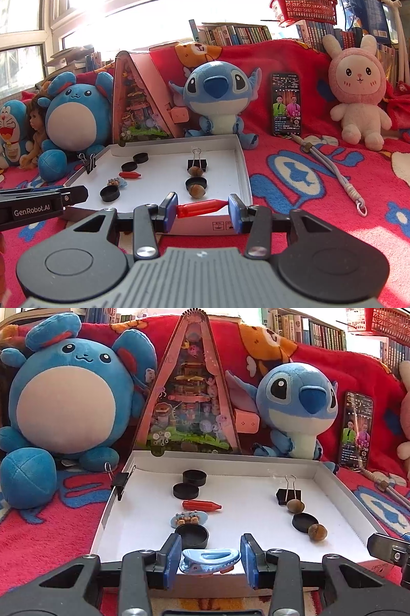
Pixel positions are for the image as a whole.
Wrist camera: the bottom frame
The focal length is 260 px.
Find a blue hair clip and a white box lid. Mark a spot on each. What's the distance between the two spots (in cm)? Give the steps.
Blue hair clip: pixel (209, 559), depth ≈ 13.7 cm
White box lid: pixel (346, 498), depth ≈ 32.6 cm
Offset in the image plane ≈ 18.9 cm
Depth offset = 32.6 - 13.7 = 18.9 cm
Straight-line distance = √(offset in the image plane² + depth offset²) = √(18.9² + 18.9²) = 26.7 cm
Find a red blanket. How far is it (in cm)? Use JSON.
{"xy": [23, 536], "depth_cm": 21.9}
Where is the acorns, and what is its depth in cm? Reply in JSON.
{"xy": [317, 531], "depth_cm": 27.1}
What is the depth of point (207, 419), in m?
0.39
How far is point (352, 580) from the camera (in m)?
0.08
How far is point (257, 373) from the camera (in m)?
0.45
